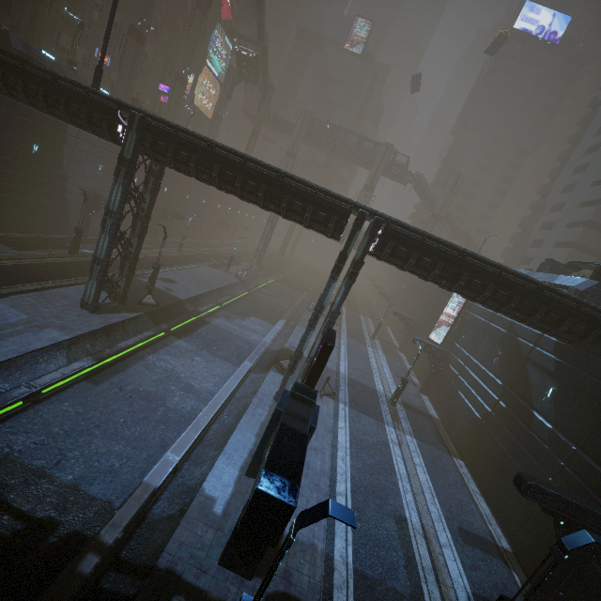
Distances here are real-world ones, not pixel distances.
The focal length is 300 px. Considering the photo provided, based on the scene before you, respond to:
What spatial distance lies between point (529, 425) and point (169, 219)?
48016mm

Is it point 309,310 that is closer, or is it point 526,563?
point 526,563

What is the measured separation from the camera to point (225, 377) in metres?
20.4

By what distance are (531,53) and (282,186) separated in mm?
81446

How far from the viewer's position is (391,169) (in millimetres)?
58250

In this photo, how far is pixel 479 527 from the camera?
50.0ft

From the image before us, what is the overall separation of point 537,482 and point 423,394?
18.7m

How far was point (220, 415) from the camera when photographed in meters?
16.6

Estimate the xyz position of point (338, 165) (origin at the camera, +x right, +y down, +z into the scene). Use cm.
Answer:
(925, -3279, 7312)

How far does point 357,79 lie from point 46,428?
80.1 m

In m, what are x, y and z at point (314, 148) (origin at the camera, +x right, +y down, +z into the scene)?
(3.06, -34.10, 67.56)

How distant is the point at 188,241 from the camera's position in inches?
2051

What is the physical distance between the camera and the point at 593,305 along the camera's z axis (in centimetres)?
1355

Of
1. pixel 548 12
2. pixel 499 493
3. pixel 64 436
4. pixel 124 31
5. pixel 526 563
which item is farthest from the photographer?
pixel 548 12

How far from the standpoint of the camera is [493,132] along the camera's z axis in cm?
6556

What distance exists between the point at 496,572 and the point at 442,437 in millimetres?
10189

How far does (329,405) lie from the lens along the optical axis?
66.7 feet

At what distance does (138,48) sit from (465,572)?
51316 millimetres

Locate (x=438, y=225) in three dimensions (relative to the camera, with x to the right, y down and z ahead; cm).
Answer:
(2601, -1411, 5681)

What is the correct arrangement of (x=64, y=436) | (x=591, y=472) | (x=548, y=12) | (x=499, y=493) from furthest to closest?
1. (x=548, y=12)
2. (x=499, y=493)
3. (x=591, y=472)
4. (x=64, y=436)

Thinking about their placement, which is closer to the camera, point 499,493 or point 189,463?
point 189,463

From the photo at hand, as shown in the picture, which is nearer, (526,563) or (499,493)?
(526,563)

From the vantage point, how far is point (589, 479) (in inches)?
500
